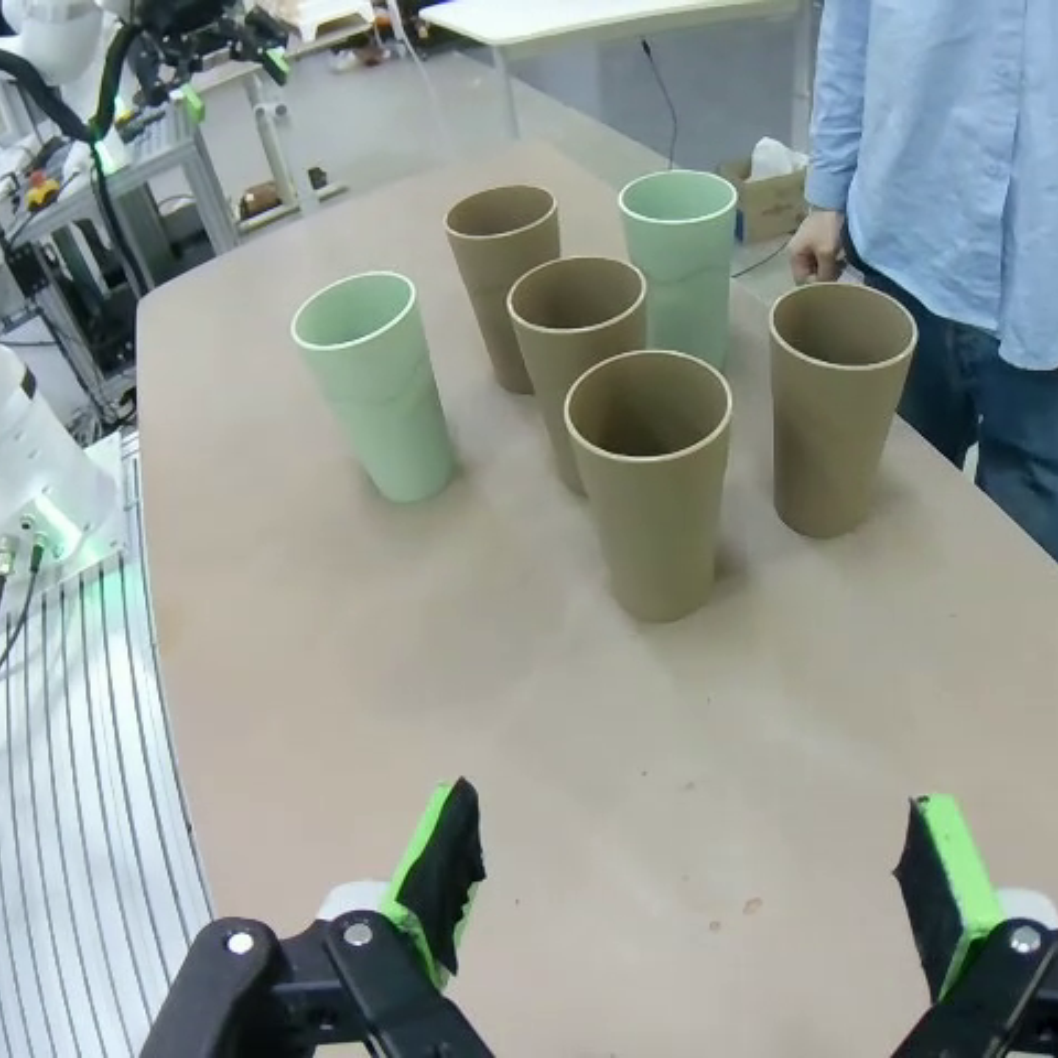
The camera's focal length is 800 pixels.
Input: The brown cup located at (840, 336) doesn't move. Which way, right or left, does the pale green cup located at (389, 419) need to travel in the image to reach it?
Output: Right.
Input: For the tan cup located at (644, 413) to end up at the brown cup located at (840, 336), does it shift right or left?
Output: Right.
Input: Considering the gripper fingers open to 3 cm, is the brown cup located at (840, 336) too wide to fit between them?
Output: Yes.
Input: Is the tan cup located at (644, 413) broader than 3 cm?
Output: Yes.
